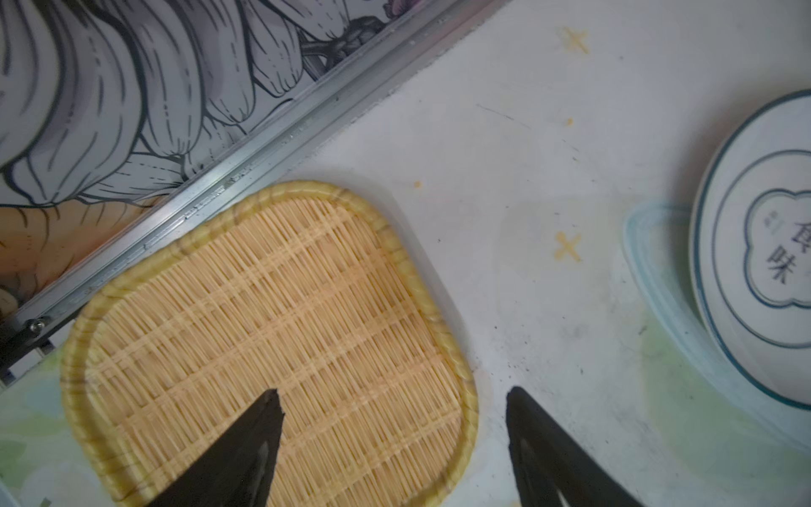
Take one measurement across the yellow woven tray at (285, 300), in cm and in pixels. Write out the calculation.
Physical span ≈ 21.1 cm
Edges: (67, 343), (456, 344)
Apparent span = √((456 - 67)² + (344 - 343)²) = 389 px
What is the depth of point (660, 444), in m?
0.202
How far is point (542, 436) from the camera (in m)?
0.075
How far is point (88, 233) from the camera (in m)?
0.201
